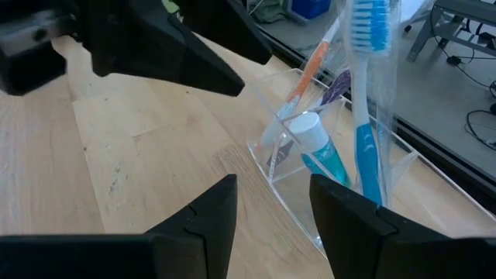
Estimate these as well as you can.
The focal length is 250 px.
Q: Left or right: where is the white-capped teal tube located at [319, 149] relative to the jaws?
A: Hmm, right.
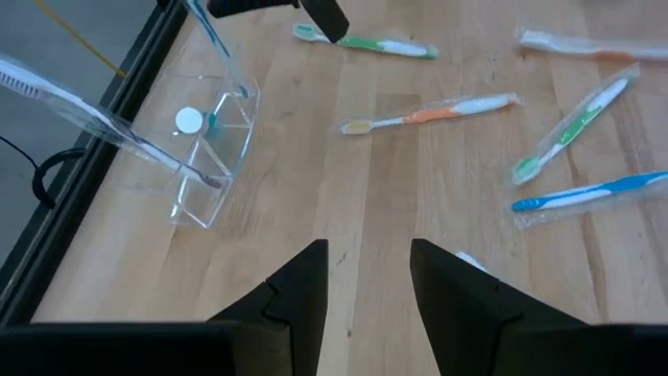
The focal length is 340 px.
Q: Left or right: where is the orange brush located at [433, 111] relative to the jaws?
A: Hmm, right.
